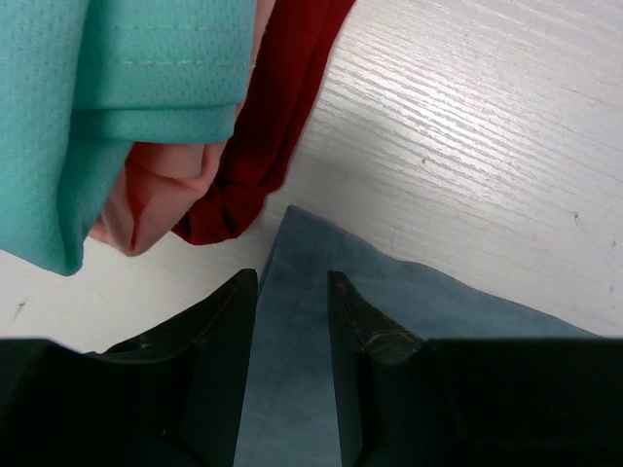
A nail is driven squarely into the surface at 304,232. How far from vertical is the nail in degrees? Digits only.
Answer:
1
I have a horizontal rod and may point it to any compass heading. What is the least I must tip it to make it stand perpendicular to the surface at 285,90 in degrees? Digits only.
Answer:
64
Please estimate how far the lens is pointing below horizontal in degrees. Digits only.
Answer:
75
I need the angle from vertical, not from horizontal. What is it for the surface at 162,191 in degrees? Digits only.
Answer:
43
